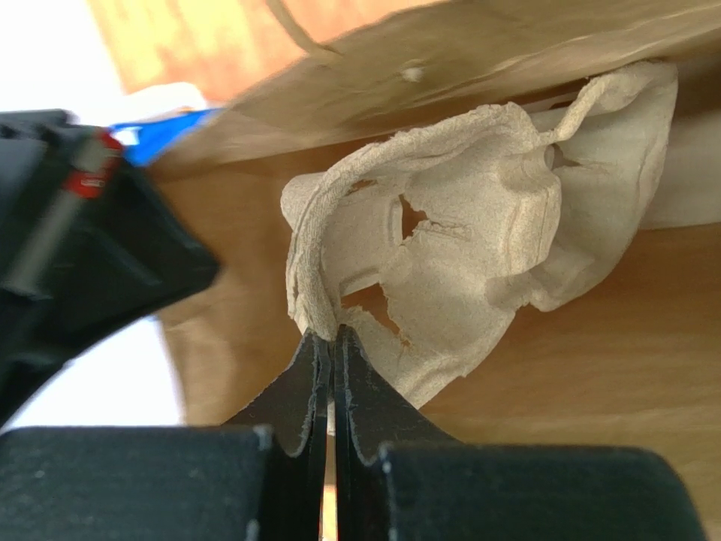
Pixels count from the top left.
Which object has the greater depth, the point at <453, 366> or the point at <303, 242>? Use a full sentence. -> Between the point at <453, 366> and the point at <303, 242>, the greater distance from the camera belongs to the point at <453, 366>.
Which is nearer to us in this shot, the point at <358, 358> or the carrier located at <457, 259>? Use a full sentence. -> Between the point at <358, 358> and the carrier located at <457, 259>, the one more in the foreground is the point at <358, 358>.
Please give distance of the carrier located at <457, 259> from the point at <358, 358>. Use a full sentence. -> The segment joining the carrier located at <457, 259> and the point at <358, 358> has a length of 71 mm.
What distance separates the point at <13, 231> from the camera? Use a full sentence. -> The camera sees the point at <13, 231> at a depth of 109 mm.
